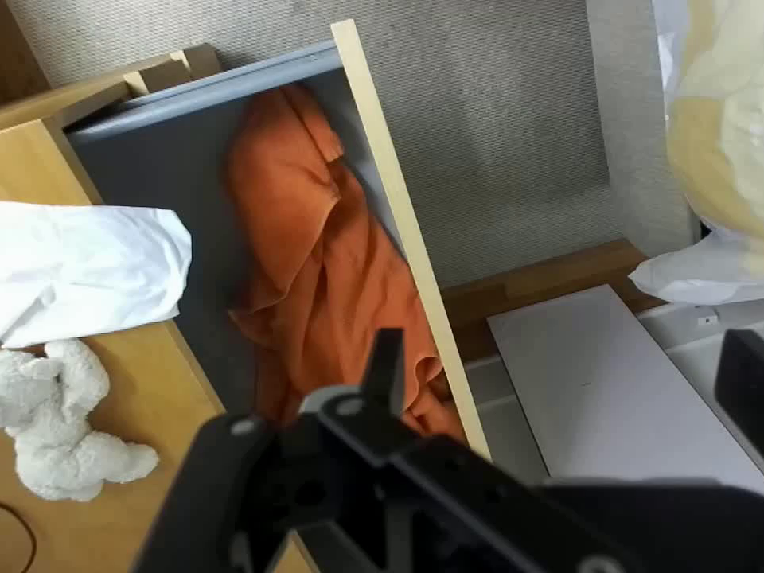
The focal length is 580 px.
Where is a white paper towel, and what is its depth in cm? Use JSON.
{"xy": [57, 271], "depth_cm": 54.1}
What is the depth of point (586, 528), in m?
0.076
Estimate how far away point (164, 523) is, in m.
0.085
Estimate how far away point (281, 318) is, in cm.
79.6
